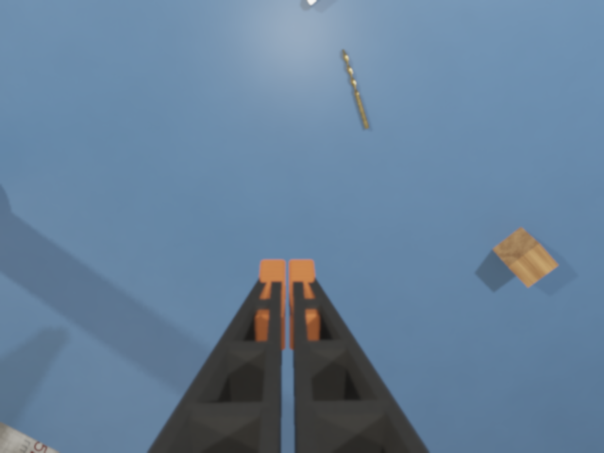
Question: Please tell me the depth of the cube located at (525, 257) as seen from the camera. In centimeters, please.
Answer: 37.9 centimeters

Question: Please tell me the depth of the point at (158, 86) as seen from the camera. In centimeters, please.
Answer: 33.1 centimeters

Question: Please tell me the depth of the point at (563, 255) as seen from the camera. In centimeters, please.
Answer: 41.8 centimeters

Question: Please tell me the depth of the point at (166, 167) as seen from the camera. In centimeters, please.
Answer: 35.9 centimeters

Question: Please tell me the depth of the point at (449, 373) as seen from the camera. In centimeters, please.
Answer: 47.6 centimeters

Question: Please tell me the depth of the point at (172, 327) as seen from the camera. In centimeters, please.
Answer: 42.9 centimeters

